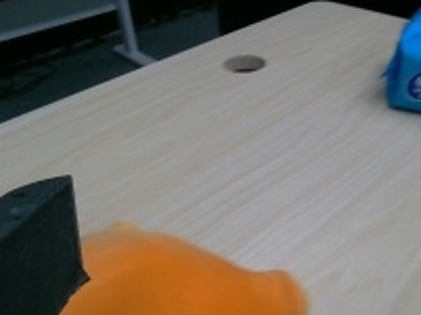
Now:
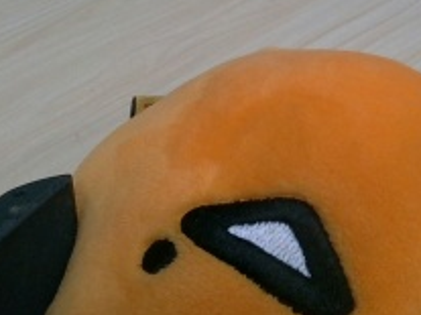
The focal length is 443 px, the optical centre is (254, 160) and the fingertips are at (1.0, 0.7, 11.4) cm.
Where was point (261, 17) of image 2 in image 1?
[179, 172]
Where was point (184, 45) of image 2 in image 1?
[111, 201]
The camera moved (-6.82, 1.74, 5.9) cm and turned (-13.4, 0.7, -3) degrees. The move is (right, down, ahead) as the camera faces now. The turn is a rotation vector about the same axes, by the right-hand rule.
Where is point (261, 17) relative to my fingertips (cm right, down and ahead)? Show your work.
Match in image 1: (179, 172)
Lens distortion: small
Corrected for the turn = (179, 172) rotated by (13.4, -0.7, 3) degrees = (174, 63)
Disparity in x = 174 − 261 = -87 px
Pixels from centre = 174 − 254 = -80 px
Depth = (focal length × move right − pixels from centre × move ahead) / disparity = (443 × (-6.82) − (-80) × 5.9) / (-87) = (-3021.26 − (-472)) / (-87) = -2549.26 / (-87) = 29.3 cm
Right of the camera = (x − centre x) × depth / focal length = (261 − 254) × 29.3 / 443 = 0.5 cm
Down from the camera = (y − centre y) × depth / focal length = (17 − 160) × 29.3 / 443 = -9.5 cm
From the fingertips = (right, down, depth) − fingertips = (0.5, -9.5, 29.3) − (1.0, 0.7, 11.4) = (-0.5, -10.2, 17.9) cm
Would closing now pinch that exact spot? no
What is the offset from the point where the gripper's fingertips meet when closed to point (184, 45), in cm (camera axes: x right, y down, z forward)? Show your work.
Match in image 1: (111, 201)
Lens distortion: small
Corrected for the turn = (111, 201) rotated by (13.4, -0.7, 3) degrees = (105, 89)
Disparity in x = 105 − 184 = -79 px
Pixels from centre = 105 − 254 = -149 px
Depth = (focal length × move right − pixels from centre × move ahead) / disparity = (443 × (-6.82) − (-149) × 5.9) / (-79) = (-3021.26 − (-879.1)) / (-79) = -2142.16 / (-79) = 27.1 cm
Right of the camera = (x − centre x) × depth / focal length = (184 − 254) × 27.1 / 443 = -4.3 cm
Down from the camera = (y − centre y) × depth / focal length = (45 − 160) × 27.1 / 443 = -7.0 cm
From the fingertips = (right, down, depth) − fingertips = (-4.3, -7.0, 27.1) − (1.0, 0.7, 11.4) = (-5.3, -7.7, 15.7) cm
Would closing now pinch that exact spot? no
